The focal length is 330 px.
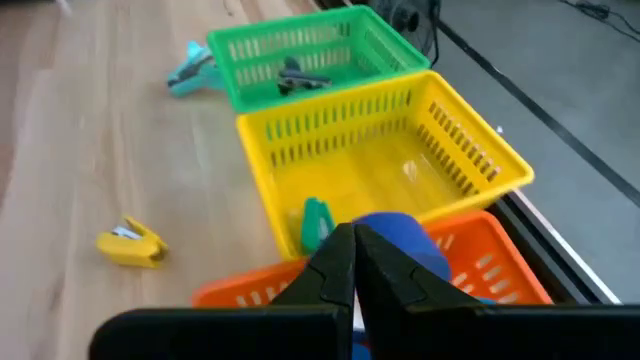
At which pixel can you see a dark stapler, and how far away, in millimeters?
(301, 78), 290 millimeters

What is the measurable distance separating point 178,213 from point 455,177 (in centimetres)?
20.6

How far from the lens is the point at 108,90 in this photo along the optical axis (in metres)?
0.314

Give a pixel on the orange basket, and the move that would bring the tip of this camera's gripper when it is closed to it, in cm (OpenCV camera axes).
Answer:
(500, 275), offset (7.7, 2.9, 5.3)

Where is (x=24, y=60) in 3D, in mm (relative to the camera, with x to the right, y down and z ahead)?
(-318, -126, 338)

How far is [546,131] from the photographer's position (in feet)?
5.056

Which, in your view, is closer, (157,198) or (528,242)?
(528,242)

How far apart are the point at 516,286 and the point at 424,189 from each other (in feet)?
0.341

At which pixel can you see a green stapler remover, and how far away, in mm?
(317, 222), 210 mm

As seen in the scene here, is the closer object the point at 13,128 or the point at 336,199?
the point at 336,199

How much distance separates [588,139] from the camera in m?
1.518

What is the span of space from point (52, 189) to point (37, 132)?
2.90 inches

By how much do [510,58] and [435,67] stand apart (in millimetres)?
483

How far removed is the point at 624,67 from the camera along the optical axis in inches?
74.26

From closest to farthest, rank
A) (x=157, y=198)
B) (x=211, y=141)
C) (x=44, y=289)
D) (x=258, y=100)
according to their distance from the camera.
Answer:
(x=44, y=289) → (x=157, y=198) → (x=211, y=141) → (x=258, y=100)

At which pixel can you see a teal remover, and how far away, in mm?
(191, 68), 304 mm

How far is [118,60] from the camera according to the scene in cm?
34.6

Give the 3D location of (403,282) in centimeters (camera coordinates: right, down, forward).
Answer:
(1.6, 2.1, 6.7)

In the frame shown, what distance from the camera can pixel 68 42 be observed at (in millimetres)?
363

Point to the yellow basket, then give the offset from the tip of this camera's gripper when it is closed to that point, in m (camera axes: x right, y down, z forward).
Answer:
(400, 170), offset (0.048, -0.026, 0.150)

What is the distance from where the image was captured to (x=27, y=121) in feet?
0.933

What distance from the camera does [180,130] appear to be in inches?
11.19

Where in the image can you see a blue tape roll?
(405, 245)
